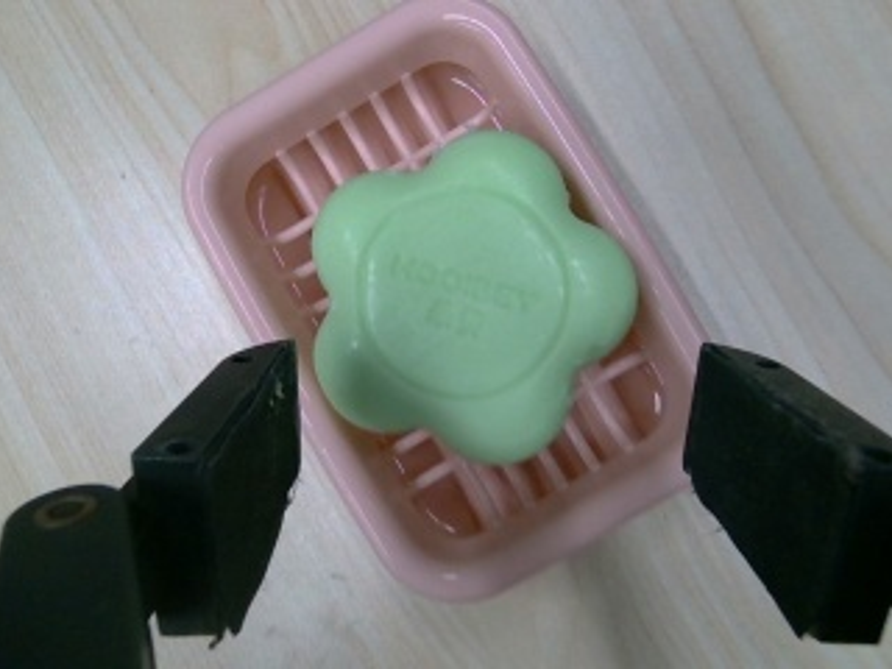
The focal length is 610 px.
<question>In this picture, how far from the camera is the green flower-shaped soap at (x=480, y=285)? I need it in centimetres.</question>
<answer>11.0 cm</answer>
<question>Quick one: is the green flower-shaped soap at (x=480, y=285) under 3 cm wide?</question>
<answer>No</answer>
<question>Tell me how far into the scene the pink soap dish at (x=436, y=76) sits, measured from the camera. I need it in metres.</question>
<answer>0.145 m</answer>
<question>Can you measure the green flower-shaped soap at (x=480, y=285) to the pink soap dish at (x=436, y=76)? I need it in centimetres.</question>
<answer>6.4 cm</answer>
